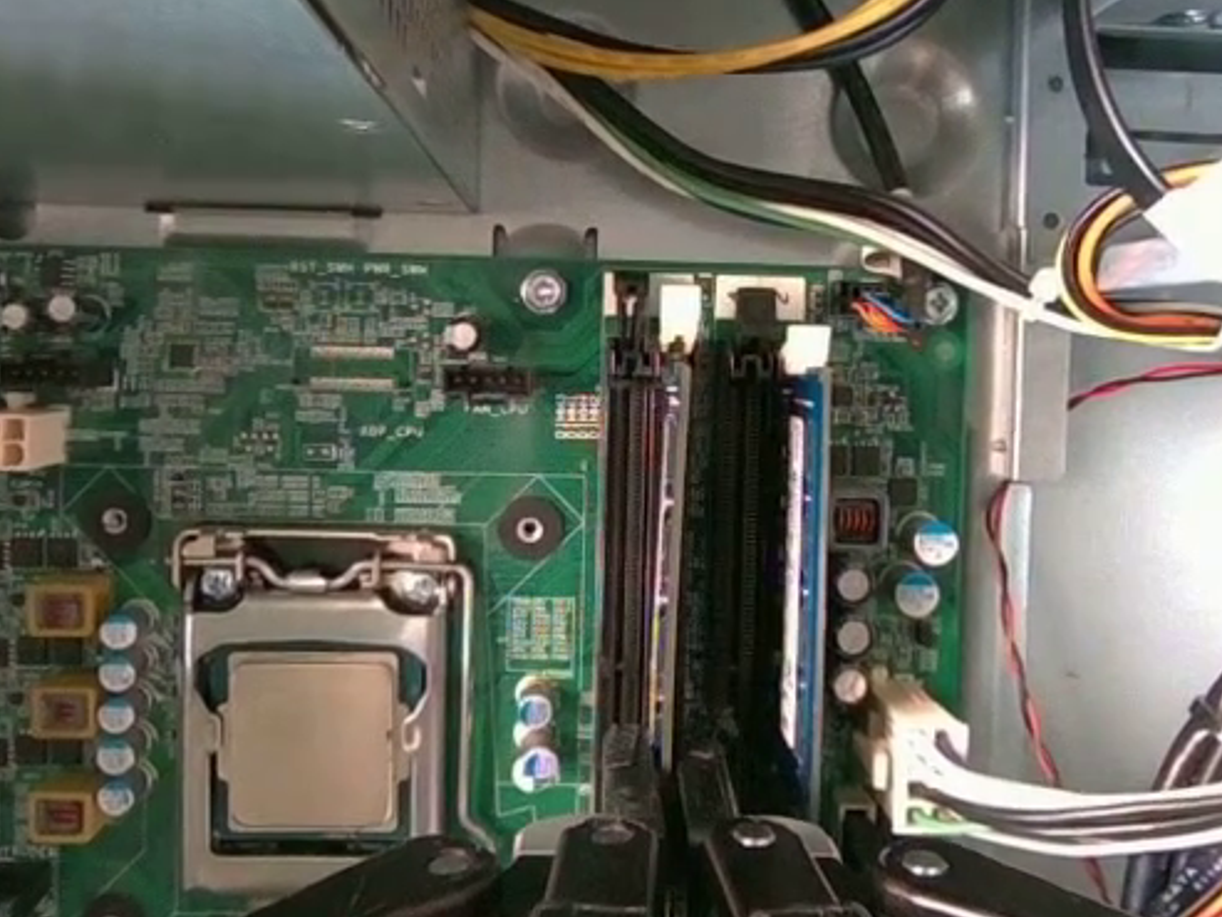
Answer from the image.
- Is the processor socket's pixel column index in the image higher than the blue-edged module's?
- No.
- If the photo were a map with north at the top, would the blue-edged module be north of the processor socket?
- Yes.
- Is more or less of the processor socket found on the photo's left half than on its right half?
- More.
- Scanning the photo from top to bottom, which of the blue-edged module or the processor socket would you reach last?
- The processor socket.
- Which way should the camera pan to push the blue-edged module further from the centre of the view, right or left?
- Left.
